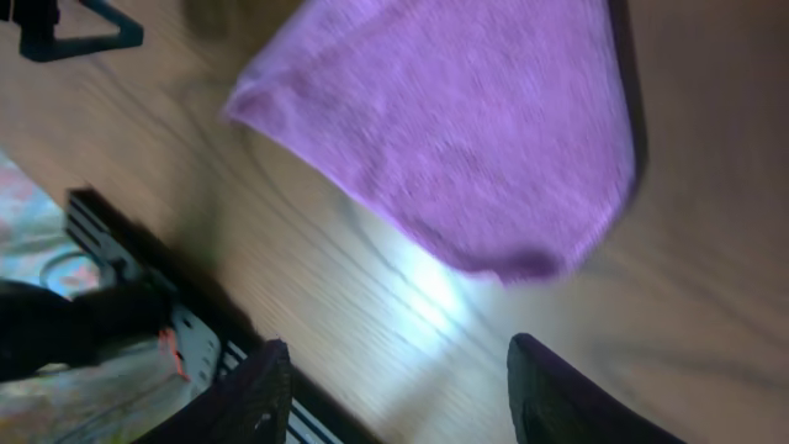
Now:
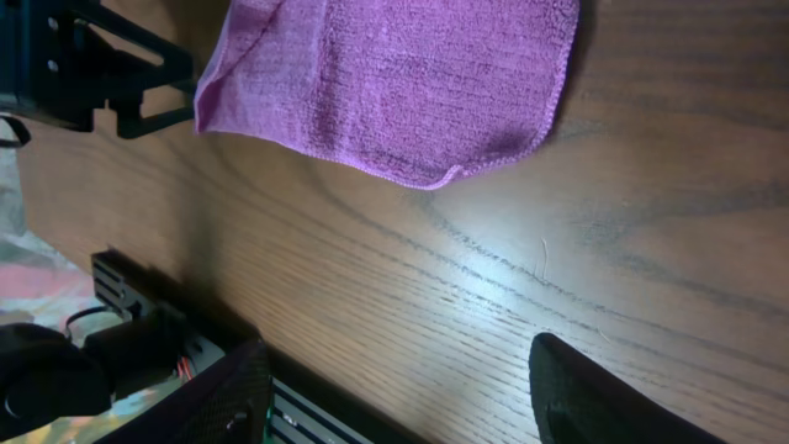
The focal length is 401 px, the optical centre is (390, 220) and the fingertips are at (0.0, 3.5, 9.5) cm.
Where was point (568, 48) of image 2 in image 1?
[611, 211]
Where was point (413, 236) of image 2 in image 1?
[433, 297]
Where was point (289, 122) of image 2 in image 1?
[338, 165]
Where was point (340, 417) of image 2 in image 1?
[320, 418]
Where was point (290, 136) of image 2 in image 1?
[337, 175]
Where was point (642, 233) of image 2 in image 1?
[629, 361]
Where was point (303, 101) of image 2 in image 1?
[357, 153]
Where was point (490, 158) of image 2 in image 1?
[522, 275]
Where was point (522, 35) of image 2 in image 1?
[577, 183]
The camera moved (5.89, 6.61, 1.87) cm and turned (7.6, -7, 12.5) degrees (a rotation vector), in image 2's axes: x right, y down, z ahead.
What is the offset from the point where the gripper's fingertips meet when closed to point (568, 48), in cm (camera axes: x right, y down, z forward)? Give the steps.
In image 1: (611, 211)
Lens distortion: small
Corrected for the turn = (611, 211) rotated by (-7.6, 7, -12.5) degrees = (677, 208)
Parallax in y = 208 − 48 = 160 px
Pixels from centre = 208 − 220 = -12 px
Depth = (focal length × move down − pixels from centre × move ahead) ÷ parallax = (401 × 6.61 − (-12) × 1.87) ÷ 160 = (2650.61 − (-22.44)) ÷ 160 = 2673.05 ÷ 160 = 16.7 cm
Right of the camera = (x − centre x) × depth ÷ focal length = (568 − 390) × 16.7 ÷ 401 = 7.4 cm
Down from the camera = (y − centre y) × depth ÷ focal length = (48 − 220) × 16.7 ÷ 401 = -7.2 cm
Offset = (right, down, depth) − fingertips = (7.4, -7.2, 16.7) − (0.0, 3.5, 9.5) = (7.4, -10.7, 7.2) cm
Between the fingers? no
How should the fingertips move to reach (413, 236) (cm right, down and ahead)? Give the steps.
In image 1: (433, 297)
Lens distortion: small
Corrected for the turn = (433, 297) rotated by (-7.6, 7, -12.5) degrees = (508, 339)
Parallax in y = 339 − 236 = 103 px
Pixels from centre = 339 − 220 = 119 px
Depth = (focal length × move down − pixels from centre × move ahead) ÷ parallax = (401 × 6.61 − 119 × 1.87) ÷ 103 = (2650.61 − 222.53) ÷ 103 = 2428.08 ÷ 103 = 23.6 cm
Right of the camera = (x − centre x) × depth ÷ focal length = (413 − 390) × 23.6 ÷ 401 = 1.4 cm
Down from the camera = (y − centre y) × depth ÷ focal length = (236 − 220) × 23.6 ÷ 401 = 0.9 cm
Offset = (right, down, depth) − fingertips = (1.4, 0.9, 23.6) − (0.0, 3.5, 9.5) = (1.4, -2.6, 14.1) cm
Between the fingers? no
